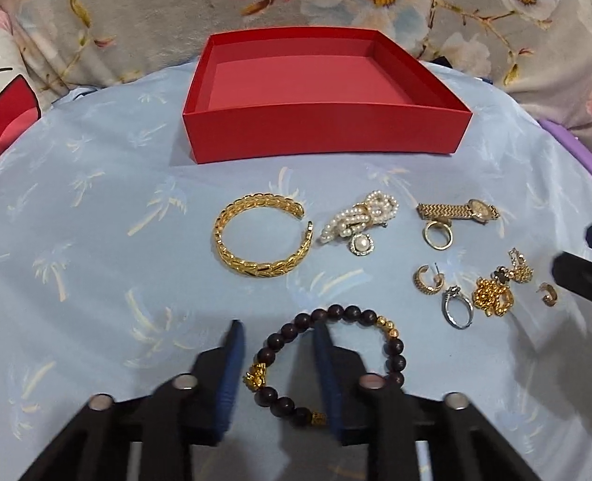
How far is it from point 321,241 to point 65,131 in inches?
13.36

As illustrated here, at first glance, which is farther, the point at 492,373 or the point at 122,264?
the point at 122,264

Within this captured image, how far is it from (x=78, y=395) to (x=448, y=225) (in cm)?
24.1

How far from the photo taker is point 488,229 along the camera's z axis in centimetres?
18.5

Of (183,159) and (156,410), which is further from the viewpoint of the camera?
(183,159)

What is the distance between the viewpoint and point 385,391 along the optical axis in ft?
0.232

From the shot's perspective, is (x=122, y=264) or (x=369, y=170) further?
(x=369, y=170)

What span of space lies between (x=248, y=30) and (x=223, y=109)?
9.33 inches

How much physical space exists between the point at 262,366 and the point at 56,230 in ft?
0.608

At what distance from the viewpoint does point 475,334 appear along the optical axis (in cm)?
12.9

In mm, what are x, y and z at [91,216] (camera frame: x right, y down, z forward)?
(-150, -20, 174)

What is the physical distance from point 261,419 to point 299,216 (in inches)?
4.66

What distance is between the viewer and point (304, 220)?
17.9cm

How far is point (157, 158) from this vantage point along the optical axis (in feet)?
0.730

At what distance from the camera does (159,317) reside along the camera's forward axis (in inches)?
5.05

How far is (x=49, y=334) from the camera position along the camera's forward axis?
4.35 inches

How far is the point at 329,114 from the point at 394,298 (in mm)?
136

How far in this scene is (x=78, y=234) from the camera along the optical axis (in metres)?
0.162

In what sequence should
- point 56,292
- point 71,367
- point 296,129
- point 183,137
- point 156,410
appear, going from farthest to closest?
1. point 183,137
2. point 296,129
3. point 56,292
4. point 71,367
5. point 156,410

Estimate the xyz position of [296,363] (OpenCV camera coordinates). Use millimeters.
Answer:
(1, 54, 119)

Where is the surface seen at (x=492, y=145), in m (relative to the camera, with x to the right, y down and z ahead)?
(0.239, -0.116, 0.276)

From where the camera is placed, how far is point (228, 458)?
8.8 centimetres

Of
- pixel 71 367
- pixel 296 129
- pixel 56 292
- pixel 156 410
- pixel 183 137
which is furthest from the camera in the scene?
pixel 183 137
